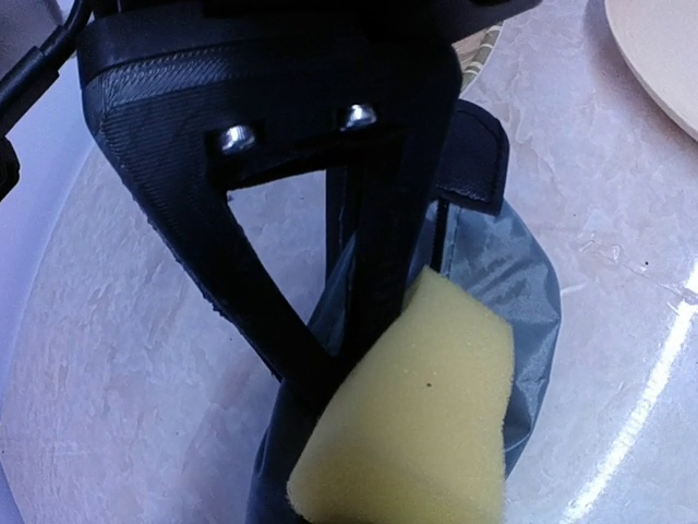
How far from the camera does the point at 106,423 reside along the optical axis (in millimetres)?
289

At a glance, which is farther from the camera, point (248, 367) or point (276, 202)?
point (276, 202)

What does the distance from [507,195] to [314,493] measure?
184 millimetres

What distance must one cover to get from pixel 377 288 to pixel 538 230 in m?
0.144

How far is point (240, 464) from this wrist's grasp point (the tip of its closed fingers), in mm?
167

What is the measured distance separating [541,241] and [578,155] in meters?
0.057

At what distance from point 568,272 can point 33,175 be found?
611mm

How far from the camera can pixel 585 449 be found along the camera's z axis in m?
0.147

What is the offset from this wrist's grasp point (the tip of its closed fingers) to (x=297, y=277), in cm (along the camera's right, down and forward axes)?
(-3.4, -4.2, 14.3)

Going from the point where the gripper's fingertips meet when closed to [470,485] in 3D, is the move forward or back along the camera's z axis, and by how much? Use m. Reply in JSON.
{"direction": "back", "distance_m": 0.045}

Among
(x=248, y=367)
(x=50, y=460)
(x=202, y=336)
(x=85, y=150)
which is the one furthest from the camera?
(x=85, y=150)

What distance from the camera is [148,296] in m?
0.296

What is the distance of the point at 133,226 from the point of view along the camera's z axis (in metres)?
0.331

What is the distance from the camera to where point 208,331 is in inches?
10.17

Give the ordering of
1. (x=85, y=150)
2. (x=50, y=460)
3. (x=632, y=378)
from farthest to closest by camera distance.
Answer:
1. (x=85, y=150)
2. (x=50, y=460)
3. (x=632, y=378)

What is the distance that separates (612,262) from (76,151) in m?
0.618

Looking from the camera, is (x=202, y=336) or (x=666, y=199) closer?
(x=666, y=199)

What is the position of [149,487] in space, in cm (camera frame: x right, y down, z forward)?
(-16.4, 18.4, 24.9)

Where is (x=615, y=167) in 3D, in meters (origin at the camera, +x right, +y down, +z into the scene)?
(0.146, -0.052, 0.173)

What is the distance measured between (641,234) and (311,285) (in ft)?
0.626

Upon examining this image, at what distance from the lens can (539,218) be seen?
0.186 metres

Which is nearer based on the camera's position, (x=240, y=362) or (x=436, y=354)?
(x=436, y=354)

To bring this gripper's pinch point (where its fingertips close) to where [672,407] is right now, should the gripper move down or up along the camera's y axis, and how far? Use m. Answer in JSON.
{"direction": "down", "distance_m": 0.020}

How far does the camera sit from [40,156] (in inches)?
15.75

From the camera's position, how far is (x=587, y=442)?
148mm

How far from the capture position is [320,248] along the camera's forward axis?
235 millimetres

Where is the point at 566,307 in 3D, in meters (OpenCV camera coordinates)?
(0.107, 0.022, 0.169)
